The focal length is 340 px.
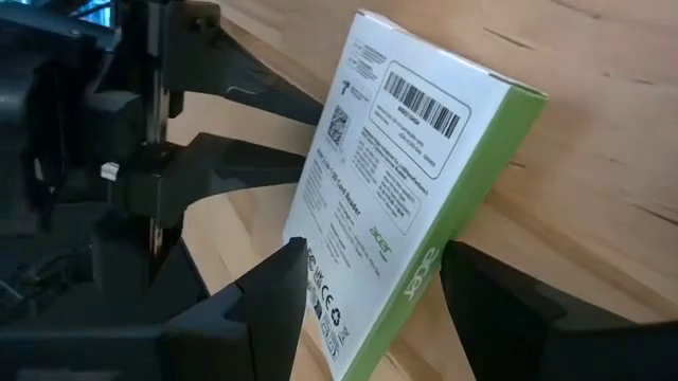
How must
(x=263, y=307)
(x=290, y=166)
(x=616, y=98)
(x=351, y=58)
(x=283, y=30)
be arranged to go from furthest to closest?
(x=283, y=30) > (x=290, y=166) > (x=351, y=58) > (x=616, y=98) > (x=263, y=307)

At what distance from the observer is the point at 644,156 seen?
8.1cm

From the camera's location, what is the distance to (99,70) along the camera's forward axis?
118 millimetres

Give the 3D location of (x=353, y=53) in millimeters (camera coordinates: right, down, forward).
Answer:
(2, -51, 127)

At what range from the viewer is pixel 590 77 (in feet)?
0.292

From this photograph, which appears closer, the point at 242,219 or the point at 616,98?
the point at 616,98

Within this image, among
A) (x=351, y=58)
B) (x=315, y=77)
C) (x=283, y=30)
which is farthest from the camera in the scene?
(x=283, y=30)

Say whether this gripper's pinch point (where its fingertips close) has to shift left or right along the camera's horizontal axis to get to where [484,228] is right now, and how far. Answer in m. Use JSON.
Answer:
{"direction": "right", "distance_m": 0.036}

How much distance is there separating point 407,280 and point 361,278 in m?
0.018

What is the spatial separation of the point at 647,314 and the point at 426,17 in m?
0.114

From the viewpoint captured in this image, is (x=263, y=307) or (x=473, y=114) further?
(x=473, y=114)

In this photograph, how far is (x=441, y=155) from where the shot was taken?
94 millimetres

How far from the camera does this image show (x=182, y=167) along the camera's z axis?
13.9 centimetres

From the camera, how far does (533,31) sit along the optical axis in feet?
0.325

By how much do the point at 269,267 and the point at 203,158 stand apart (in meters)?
0.082

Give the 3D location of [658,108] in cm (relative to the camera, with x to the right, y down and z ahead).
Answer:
(7.2, -1.9, 7.9)

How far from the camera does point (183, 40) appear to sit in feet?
0.422

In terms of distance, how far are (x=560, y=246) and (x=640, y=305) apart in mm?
21

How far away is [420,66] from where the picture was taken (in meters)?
0.100

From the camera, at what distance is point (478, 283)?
79mm

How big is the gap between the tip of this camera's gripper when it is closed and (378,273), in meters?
0.009

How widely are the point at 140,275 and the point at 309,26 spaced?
0.149m

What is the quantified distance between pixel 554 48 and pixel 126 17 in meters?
0.137

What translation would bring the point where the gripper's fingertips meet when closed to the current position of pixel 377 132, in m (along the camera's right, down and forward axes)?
(0.000, -0.038, 0.005)

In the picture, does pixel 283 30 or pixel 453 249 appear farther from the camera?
pixel 283 30

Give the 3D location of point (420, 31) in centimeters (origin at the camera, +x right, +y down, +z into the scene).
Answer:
(2.8, -6.1, 13.0)

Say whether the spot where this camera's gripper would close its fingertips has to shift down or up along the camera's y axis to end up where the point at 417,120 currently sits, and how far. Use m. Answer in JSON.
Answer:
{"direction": "up", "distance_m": 0.039}
